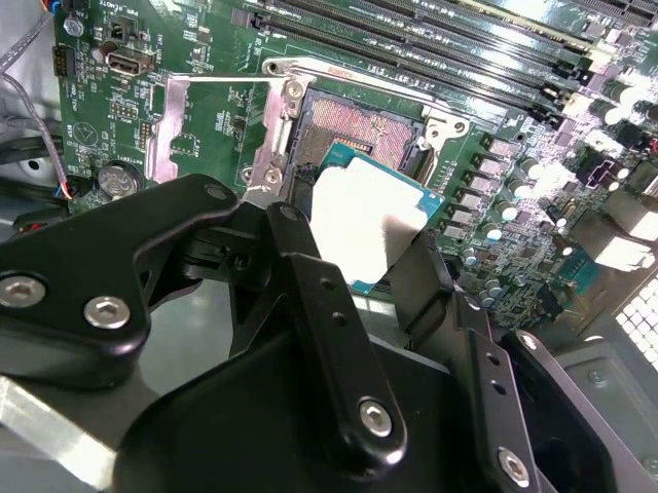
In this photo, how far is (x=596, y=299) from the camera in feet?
0.767

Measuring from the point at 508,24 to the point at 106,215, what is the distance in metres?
0.174

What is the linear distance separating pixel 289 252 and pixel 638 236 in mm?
195

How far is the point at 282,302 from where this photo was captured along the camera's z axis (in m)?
0.090

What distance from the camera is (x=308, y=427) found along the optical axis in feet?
0.210

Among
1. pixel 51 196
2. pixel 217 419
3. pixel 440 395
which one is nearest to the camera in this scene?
pixel 217 419

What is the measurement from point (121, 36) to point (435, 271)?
167mm

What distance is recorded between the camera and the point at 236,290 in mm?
115

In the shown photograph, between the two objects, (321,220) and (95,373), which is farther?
(321,220)

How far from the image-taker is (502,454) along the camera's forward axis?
0.068 meters

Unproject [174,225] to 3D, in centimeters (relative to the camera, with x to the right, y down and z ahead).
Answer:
(-3.4, -0.4, 8.9)

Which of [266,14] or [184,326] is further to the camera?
[184,326]

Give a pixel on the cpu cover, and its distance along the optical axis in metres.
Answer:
(169, 129), 0.148 metres

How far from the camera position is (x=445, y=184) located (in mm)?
217

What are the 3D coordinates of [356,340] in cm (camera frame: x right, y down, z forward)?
(0.5, 1.8, 7.6)

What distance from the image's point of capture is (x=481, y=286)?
0.846ft

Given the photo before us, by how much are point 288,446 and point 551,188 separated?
0.211 m

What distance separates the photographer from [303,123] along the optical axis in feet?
0.644
